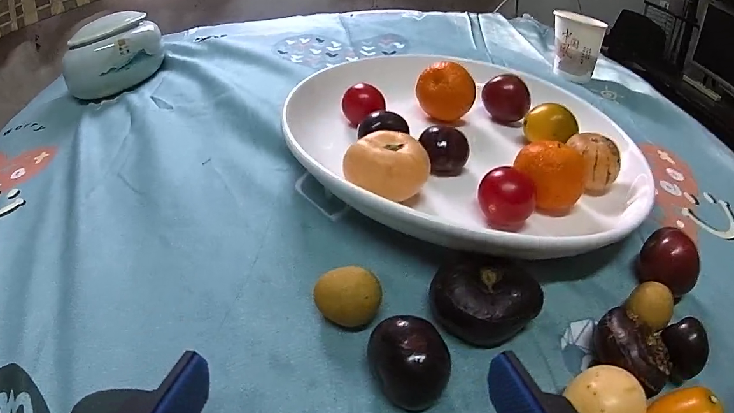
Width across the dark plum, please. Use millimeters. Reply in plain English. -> It's about 28 mm across.
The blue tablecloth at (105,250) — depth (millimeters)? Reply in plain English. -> Approximately 193 mm.
